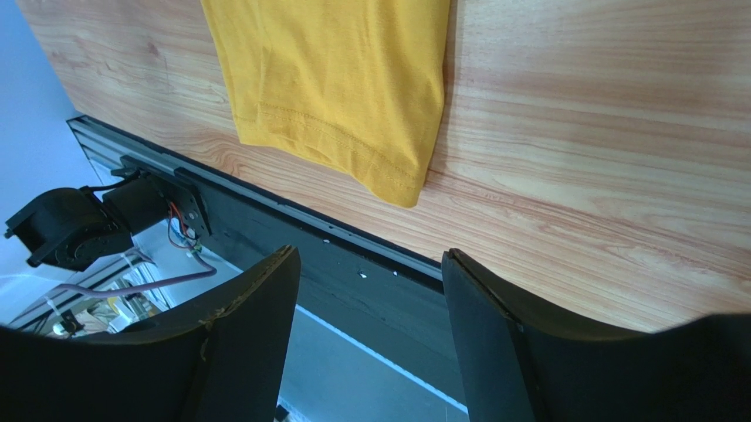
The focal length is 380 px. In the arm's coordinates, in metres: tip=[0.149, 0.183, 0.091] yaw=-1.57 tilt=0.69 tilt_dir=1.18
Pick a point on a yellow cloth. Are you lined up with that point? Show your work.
Yellow cloth: at (332, 62)
Going straight down, the gripper lands at: (464, 167)
Offset right in the image ≈ -0.087 m
Offset up in the image ≈ 0.043 m
Image right, in the arm's axes = (cos(yaw), sin(yaw)) = (cos(-1.57), sin(-1.57)) = (0.001, -1.000)
Image up, in the arm's axes = (-sin(yaw), cos(yaw)) = (1.000, 0.001)
Move = offset right × image right + offset up × image up = -0.087 × (0.001, -1.000) + 0.043 × (1.000, 0.001) = (0.043, 0.087) m
Target = tip + move = (0.149, 0.183) + (0.043, 0.087) = (0.192, 0.270) m
Length of the move = √(0.043² + 0.087²) = 0.097 m
Lined up (within 0.02 m)? 0.097 ≥ 0.02, so no
